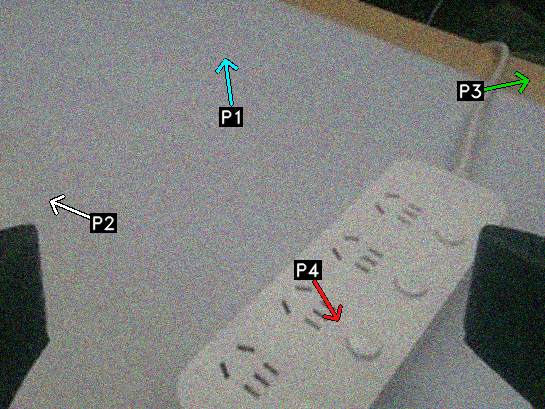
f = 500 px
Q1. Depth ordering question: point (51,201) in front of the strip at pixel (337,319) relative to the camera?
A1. no

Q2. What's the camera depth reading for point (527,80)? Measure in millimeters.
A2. Its depth is about 455 millimetres.

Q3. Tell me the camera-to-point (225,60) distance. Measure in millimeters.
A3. Approximately 451 millimetres.

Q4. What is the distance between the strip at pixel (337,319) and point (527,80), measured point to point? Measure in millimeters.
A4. That's roughly 334 millimetres.

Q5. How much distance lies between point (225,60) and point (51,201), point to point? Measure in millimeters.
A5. Straight line: 217 millimetres.

